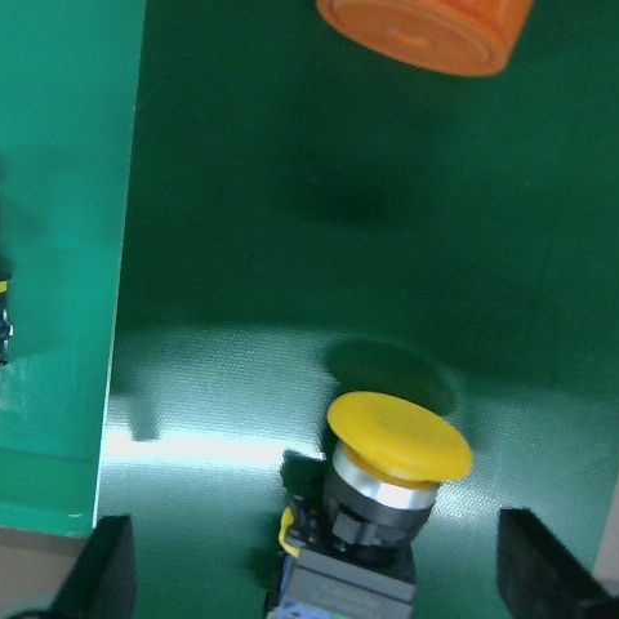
> sideways offset the yellow button vs gripper
a. right 2.2 cm b. left 2.2 cm
a. right 2.2 cm
> Is the orange cylinder on the gripper's right or left side?
a. left b. right
b. right
